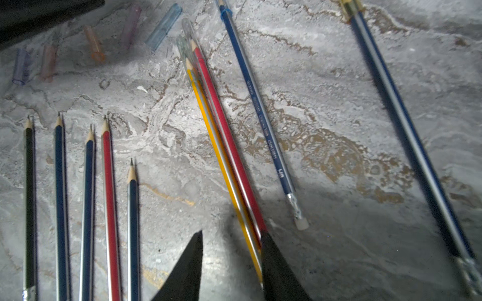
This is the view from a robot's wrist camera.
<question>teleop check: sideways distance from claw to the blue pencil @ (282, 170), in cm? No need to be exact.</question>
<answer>Measured left/right from the fingertips, the blue pencil @ (282, 170) sits 3 cm right.</answer>
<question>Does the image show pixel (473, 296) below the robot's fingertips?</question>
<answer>Yes.</answer>
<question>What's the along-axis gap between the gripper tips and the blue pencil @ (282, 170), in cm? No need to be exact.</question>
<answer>Moving straight along its axis, the tool tip reaches the level of the blue pencil @ (282, 170) after 3 cm.</answer>
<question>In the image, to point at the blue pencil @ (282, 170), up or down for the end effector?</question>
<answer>For the jaws to point directly at the blue pencil @ (282, 170), the camera frame direction is up.</answer>
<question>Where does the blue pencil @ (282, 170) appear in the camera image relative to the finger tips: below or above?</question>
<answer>In the camera image, the blue pencil @ (282, 170) is above the finger tips.</answer>
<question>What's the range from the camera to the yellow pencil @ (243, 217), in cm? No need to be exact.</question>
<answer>In this image, the depth of the yellow pencil @ (243, 217) is roughly 11 cm.</answer>
